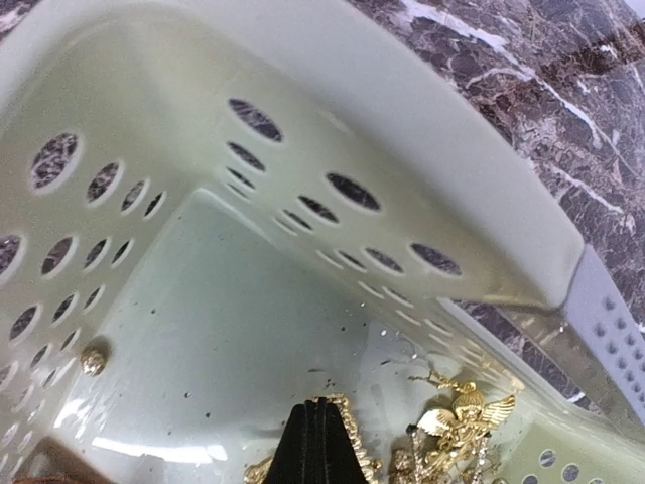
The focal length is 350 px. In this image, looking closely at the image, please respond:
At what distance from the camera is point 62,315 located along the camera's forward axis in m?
0.062

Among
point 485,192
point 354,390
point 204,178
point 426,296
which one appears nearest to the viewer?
point 485,192

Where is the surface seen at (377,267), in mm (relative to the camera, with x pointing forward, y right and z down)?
(68, 13, 5)

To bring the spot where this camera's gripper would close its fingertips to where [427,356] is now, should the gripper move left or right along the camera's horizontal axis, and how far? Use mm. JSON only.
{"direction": "right", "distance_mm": 43}

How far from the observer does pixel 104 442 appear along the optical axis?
9.5 centimetres

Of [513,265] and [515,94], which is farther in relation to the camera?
[515,94]

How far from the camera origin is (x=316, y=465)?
2.56 inches

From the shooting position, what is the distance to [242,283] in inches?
4.18

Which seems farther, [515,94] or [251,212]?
[515,94]

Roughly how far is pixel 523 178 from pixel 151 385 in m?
0.115

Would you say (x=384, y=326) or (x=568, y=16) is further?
(x=568, y=16)

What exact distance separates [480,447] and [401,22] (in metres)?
0.183

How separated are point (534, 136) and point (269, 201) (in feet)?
0.445

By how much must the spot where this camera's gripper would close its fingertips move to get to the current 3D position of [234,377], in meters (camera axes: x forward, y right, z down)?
(0.013, -0.026, -0.008)

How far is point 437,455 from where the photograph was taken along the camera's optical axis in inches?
4.58

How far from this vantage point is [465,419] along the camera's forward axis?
11.6 centimetres

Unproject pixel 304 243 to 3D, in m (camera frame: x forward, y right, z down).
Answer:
(0.089, -0.002, 0.000)

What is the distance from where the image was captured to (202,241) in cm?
10.3

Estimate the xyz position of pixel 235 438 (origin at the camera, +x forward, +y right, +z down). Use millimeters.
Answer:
(106, -27, 68)

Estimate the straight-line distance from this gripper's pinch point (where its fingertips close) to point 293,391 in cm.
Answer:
1.9

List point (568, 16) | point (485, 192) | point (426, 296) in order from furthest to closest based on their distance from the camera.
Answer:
1. point (568, 16)
2. point (426, 296)
3. point (485, 192)

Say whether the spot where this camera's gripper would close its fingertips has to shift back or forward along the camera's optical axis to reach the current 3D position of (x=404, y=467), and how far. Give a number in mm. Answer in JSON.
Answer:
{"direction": "forward", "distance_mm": 20}

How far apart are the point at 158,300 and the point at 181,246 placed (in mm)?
19

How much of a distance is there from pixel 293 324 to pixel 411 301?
4.7cm

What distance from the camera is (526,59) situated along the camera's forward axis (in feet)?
0.438

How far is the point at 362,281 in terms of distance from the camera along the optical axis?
88mm

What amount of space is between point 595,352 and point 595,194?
165 millimetres
